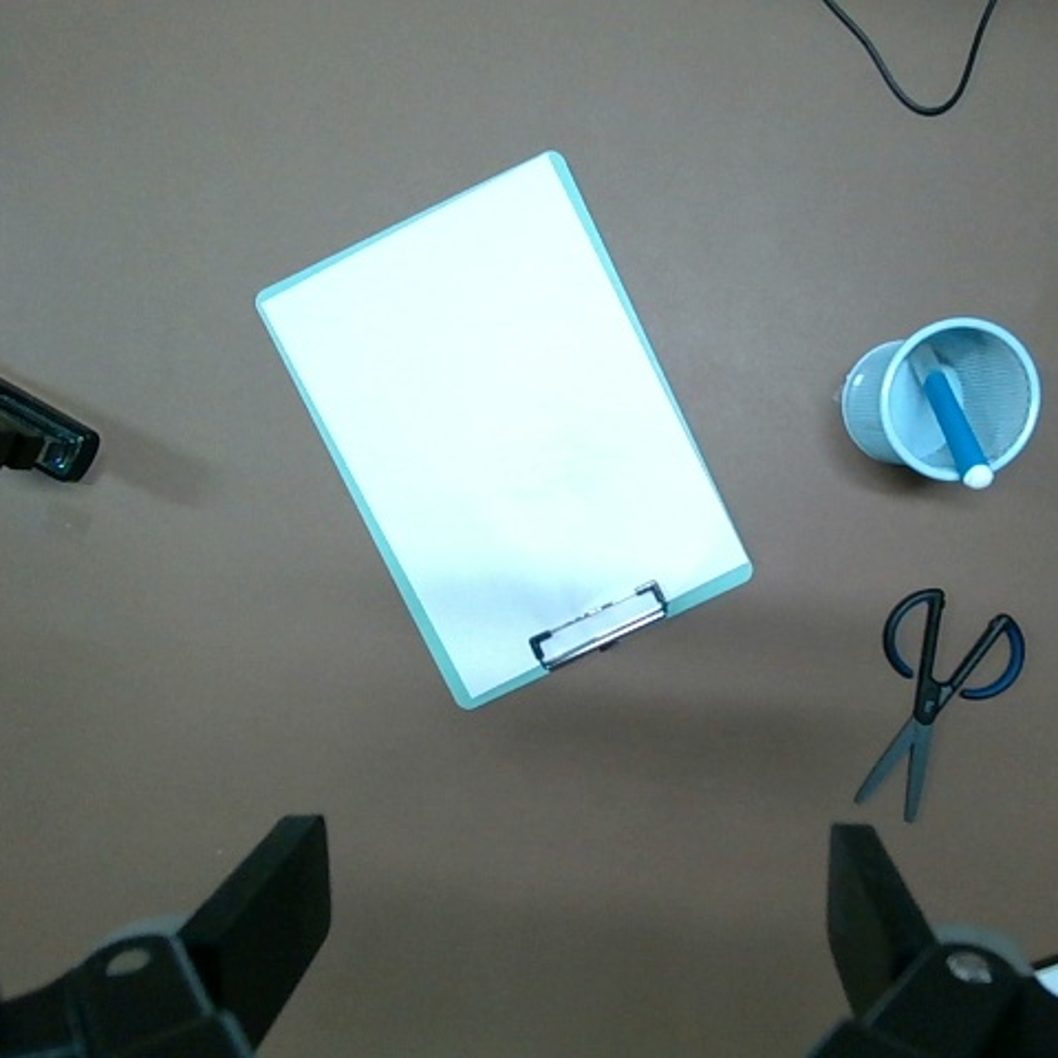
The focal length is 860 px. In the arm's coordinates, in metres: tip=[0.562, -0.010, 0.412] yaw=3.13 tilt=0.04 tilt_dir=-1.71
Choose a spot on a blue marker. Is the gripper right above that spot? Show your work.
Blue marker: pixel (953, 419)
Where the gripper would land: (617, 577)
Offset right in the image: about 0.195 m
Offset up in the image: about 0.098 m
Image right, in the arm's axes = (cos(yaw), sin(yaw)) = (cos(3.13), sin(3.13)) = (-1.000, 0.012)
Image up, in the arm's axes = (-sin(yaw), cos(yaw)) = (-0.012, -1.000)
Move = offset right * image right + offset up * image up = 0.195 * (-1.000, 0.012) + 0.098 * (-0.012, -1.000) = (-0.196, -0.096) m
Target = tip + move = (0.562, -0.010) + (-0.196, -0.096) = (0.366, -0.106) m
Length of the move = sqrt((-0.196)^2 + (-0.096)^2) = 0.218 m
Lined up (within 0.02 m)? 0.218 >= 0.02, so no
